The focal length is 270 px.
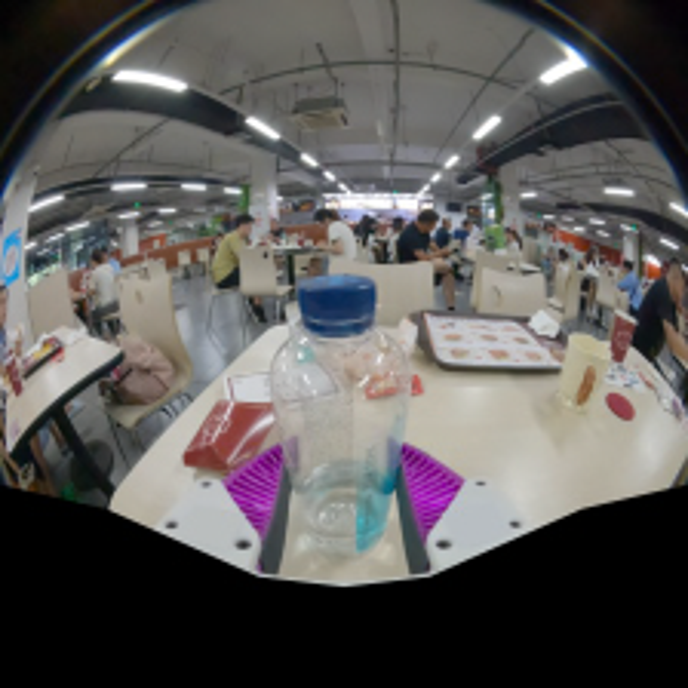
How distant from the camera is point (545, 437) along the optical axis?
10.29 inches

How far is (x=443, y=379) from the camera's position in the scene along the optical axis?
0.412 metres

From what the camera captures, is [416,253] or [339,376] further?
[416,253]

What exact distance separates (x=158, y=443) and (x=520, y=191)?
794.0 centimetres

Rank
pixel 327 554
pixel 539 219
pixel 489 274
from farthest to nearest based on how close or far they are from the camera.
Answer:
1. pixel 539 219
2. pixel 489 274
3. pixel 327 554

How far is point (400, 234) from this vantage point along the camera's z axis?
2.591 m

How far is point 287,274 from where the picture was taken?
3.032 meters

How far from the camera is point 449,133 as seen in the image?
4.073 m

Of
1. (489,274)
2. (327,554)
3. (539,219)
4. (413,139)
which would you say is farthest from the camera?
(539,219)

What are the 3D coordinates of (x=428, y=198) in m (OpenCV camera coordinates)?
(2.452, -4.278, 6.857)

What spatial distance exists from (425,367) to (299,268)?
120.91 inches

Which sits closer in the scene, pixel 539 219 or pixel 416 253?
pixel 416 253

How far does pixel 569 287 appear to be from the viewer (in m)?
1.464

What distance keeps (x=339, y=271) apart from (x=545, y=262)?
6.670 meters

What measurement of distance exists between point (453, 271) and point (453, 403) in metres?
2.499

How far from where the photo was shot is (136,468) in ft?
0.720

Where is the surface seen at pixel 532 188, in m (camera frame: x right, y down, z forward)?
(5.212, -4.276, 5.053)

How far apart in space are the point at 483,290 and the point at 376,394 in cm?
78.4

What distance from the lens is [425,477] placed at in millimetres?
101

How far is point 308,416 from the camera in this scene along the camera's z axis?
3.39 inches

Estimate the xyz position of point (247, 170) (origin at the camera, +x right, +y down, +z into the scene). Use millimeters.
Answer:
(-2778, -4857, 6042)

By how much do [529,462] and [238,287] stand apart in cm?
280.6

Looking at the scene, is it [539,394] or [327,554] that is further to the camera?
[539,394]
